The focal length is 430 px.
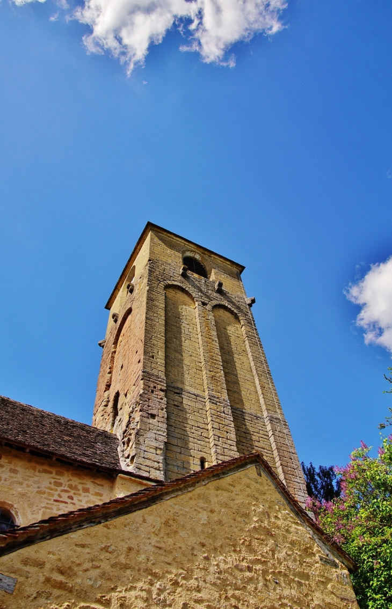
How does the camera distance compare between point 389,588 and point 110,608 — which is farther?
point 389,588

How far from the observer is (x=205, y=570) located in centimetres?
475

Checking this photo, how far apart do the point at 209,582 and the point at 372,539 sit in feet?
19.4

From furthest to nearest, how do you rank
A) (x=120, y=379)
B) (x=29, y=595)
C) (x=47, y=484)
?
(x=120, y=379)
(x=47, y=484)
(x=29, y=595)

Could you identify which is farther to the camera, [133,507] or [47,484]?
[47,484]

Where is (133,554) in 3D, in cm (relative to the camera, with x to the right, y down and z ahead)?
(-65, 259, 442)

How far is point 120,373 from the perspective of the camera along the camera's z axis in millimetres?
13344

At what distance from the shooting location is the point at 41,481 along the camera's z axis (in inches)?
298

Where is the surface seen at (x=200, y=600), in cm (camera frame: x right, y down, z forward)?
(5, 312, 448)

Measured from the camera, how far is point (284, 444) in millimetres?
11703

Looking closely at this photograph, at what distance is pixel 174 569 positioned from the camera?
456 cm

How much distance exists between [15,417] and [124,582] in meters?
6.23

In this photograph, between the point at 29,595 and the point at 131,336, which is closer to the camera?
the point at 29,595

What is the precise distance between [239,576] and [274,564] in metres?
0.58

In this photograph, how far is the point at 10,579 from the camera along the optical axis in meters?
3.68

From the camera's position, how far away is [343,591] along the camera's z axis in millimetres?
5477

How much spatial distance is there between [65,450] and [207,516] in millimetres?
4148

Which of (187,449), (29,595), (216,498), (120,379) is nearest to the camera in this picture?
(29,595)

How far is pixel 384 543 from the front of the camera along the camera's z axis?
9.05m

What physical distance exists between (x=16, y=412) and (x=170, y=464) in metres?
3.76

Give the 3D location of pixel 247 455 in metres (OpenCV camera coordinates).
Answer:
(0.75, 2.21, 6.23)

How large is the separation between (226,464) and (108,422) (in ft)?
22.8

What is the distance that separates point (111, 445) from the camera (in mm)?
10117
